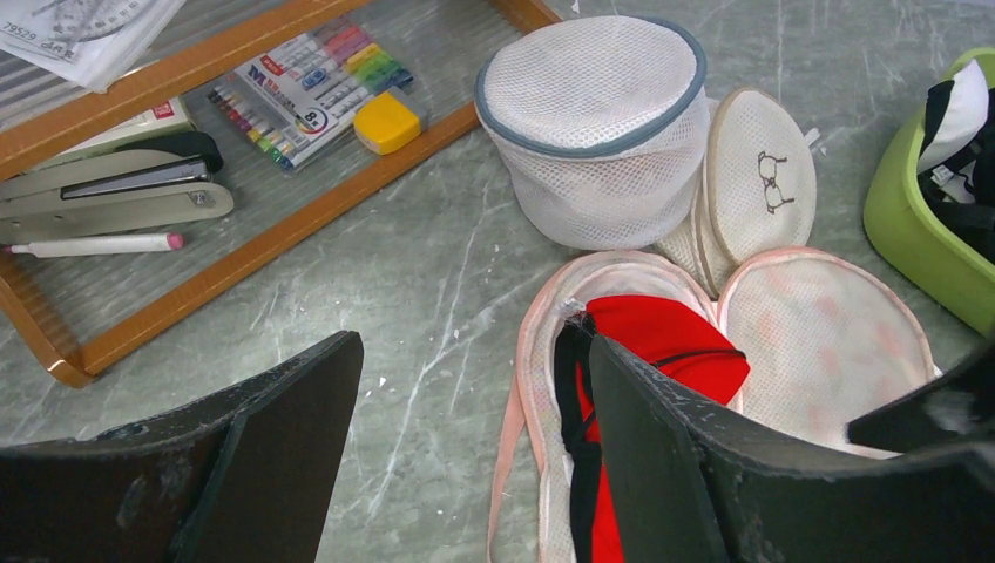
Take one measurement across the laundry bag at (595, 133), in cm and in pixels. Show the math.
True span ~ 15.8 cm
Edges: (493, 140), (707, 127)
Span in pixels = sqrt((707 - 493)**2 + (140 - 127)**2) = 214 px
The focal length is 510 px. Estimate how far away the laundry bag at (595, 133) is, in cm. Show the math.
Depth = focal length * true span / span in pixels = 510 * 15.8 / 214 = 37.7 cm
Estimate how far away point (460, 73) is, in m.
0.489
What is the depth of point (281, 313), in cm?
38.6
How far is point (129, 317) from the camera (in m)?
0.350
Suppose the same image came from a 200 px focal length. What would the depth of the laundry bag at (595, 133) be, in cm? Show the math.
Depth = focal length * true span / span in pixels = 200 * 15.8 / 214 = 14.8 cm
